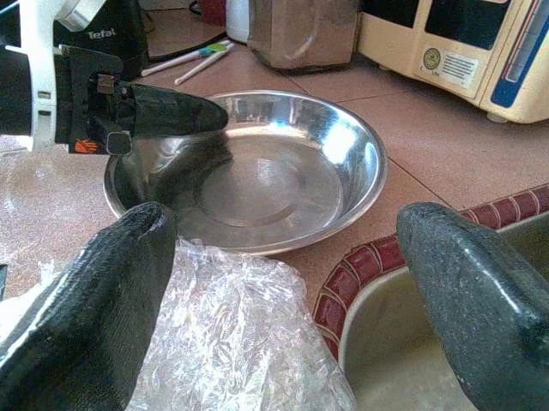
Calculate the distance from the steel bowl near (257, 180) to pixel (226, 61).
around 27.5 cm

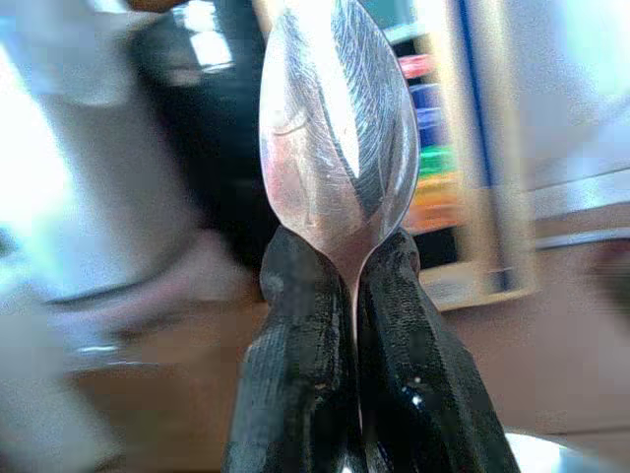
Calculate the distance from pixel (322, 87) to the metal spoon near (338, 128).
around 1.2 cm

